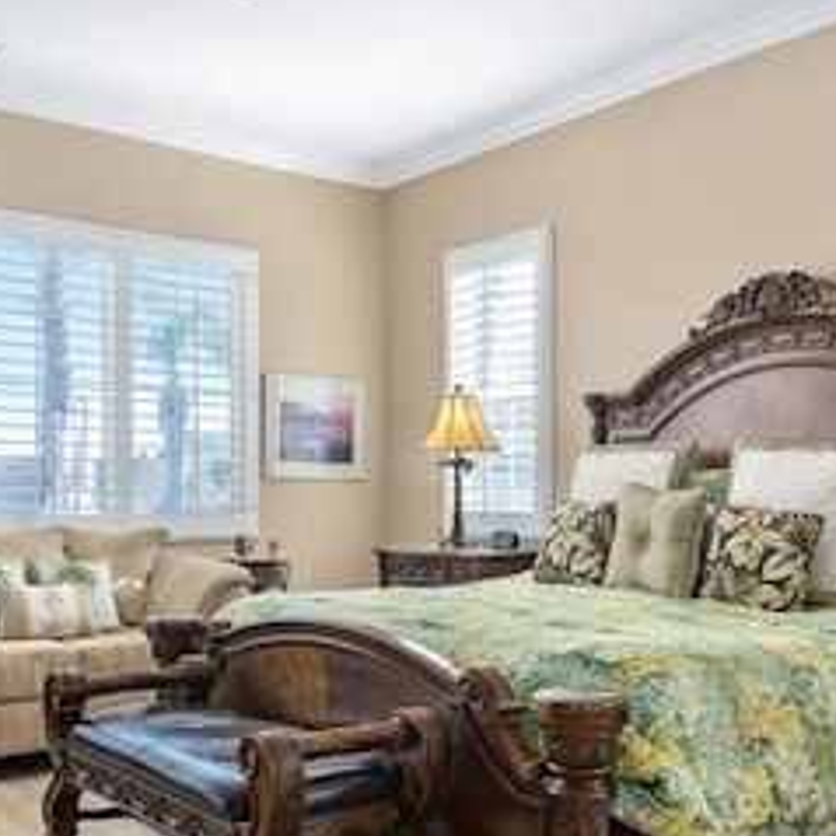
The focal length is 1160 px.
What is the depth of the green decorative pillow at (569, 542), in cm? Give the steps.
Edges: (574, 500), (574, 585)
Real span ≈ 32.7 cm
Apparent span = 585 - 500 = 85 px
Distance from the camera = focal length · real span / apparent span = 1160 · 32.7 / 85 = 446.3 cm
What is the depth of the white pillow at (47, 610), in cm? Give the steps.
Edges: (0, 608), (87, 608)
Real span ≈ 38.2 cm
Apparent span = 87 - 0 = 87 px
Distance from the camera = focal length · real span / apparent span = 1160 · 38.2 / 87 = 509.3 cm
